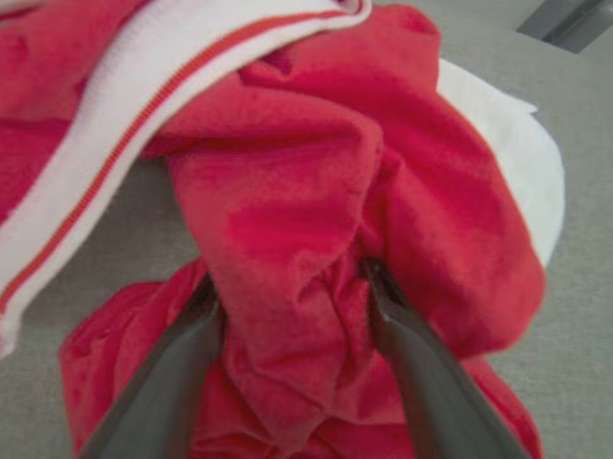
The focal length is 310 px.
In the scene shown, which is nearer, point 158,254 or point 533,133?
point 158,254

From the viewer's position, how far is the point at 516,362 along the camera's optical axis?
13.2 cm

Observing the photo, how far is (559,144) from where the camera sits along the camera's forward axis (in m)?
0.182

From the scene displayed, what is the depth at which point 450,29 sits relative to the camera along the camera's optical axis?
0.200m

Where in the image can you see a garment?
[279, 159]

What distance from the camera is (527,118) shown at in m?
0.179

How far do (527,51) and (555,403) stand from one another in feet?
0.717

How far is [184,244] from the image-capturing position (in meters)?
0.127

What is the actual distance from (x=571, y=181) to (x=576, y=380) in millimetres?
106

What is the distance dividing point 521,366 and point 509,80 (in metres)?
0.167

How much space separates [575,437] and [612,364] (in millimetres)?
41

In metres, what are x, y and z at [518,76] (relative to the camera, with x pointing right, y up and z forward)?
(0.133, 0.096, 0.197)

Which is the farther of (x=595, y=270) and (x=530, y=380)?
(x=595, y=270)

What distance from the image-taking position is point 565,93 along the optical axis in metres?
0.202

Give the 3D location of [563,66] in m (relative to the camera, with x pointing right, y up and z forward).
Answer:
(0.179, 0.114, 0.216)

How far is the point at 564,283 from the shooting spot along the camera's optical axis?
15.0 cm

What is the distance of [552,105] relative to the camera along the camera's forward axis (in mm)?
193

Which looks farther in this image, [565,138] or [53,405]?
[565,138]
